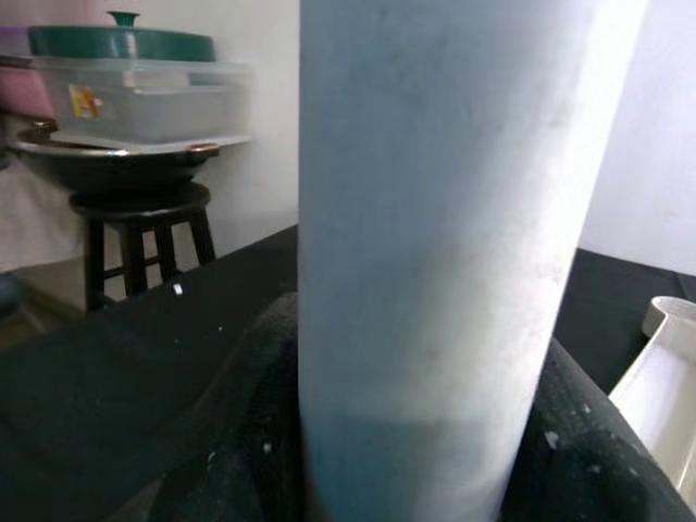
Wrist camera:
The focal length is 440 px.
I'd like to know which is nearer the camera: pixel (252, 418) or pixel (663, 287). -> Pixel (252, 418), by the look of it.
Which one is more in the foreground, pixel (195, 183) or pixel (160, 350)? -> Pretty sure it's pixel (160, 350).
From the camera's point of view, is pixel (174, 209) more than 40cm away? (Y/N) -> Y
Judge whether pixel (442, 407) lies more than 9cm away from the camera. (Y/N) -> N
